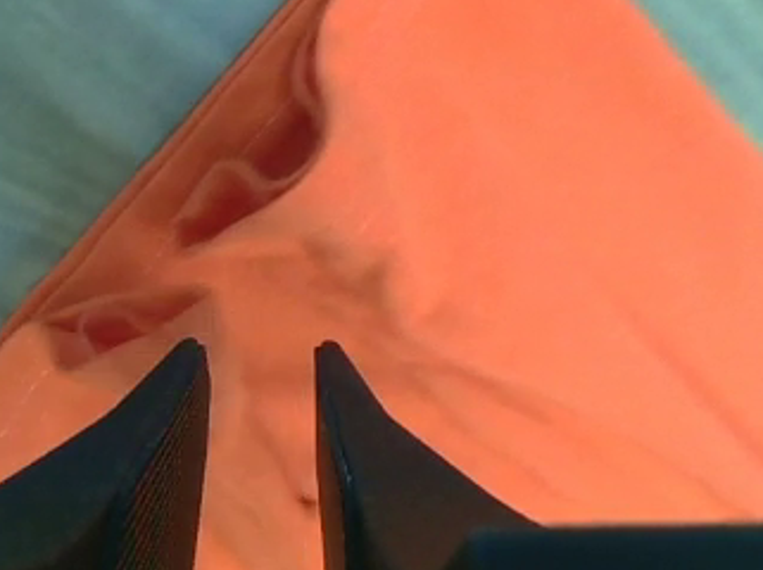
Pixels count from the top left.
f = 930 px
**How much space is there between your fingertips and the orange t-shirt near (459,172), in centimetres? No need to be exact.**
7 centimetres.

